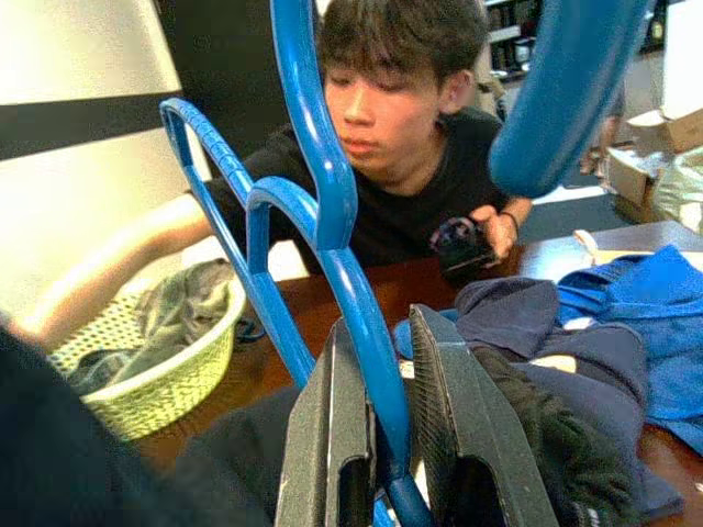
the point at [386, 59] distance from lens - 0.439m
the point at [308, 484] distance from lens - 0.064m
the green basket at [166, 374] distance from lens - 0.432m
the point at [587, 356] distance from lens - 0.333m
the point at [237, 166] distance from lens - 0.140m
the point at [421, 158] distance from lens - 0.595m
